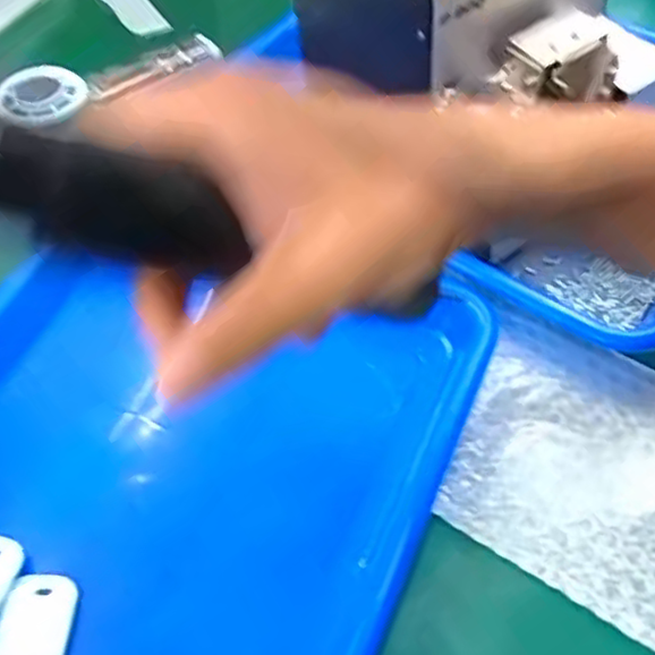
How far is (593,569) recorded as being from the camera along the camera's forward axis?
31.2 cm

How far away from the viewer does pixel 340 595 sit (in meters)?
0.313

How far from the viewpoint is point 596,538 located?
0.320m

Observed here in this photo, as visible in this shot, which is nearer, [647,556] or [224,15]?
[647,556]

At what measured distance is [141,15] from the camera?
71.8 centimetres

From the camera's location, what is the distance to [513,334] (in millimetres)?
376

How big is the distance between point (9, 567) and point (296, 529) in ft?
0.409

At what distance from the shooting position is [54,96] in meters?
0.440

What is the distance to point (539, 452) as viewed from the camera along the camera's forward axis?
34.6cm

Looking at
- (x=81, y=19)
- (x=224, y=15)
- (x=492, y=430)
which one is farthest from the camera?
(x=224, y=15)

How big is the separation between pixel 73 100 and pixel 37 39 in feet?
0.898

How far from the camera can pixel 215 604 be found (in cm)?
31.4

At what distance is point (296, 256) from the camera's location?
19.8cm

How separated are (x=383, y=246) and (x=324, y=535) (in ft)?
0.556

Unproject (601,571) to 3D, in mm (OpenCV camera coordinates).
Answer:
(113, 101, 311)

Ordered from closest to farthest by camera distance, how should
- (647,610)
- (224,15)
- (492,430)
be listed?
(647,610), (492,430), (224,15)

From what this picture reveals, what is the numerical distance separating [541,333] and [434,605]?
0.472ft

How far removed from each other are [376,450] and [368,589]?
5.9 cm

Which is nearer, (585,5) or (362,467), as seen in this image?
(362,467)

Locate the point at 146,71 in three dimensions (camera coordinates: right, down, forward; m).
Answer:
(-0.119, -0.168, 0.476)

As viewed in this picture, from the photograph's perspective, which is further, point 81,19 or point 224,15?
point 224,15

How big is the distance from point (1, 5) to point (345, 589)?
568 mm

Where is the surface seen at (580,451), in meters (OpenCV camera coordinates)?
(0.117, 0.057, 0.346)
